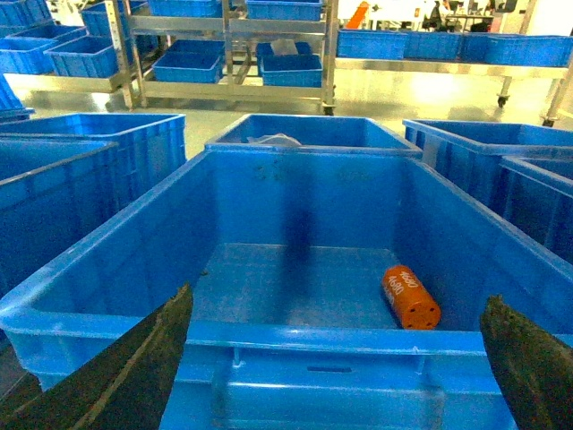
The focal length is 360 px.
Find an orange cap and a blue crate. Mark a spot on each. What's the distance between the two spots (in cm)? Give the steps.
Orange cap: at (418, 313), depth: about 39.0 cm
Blue crate: at (466, 151), depth: about 63.6 cm
Offset across the image: about 28.3 cm
Depth offset = 63.6 - 39.0 = 24.6 cm
Distance = sqrt(offset across the image^2 + depth offset^2) = sqrt(28.3^2 + 24.6^2) = 37.5 cm
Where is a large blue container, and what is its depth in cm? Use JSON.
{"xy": [283, 236], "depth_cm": 59.3}
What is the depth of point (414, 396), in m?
0.17
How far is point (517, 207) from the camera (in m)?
0.54
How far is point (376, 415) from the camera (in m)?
0.18
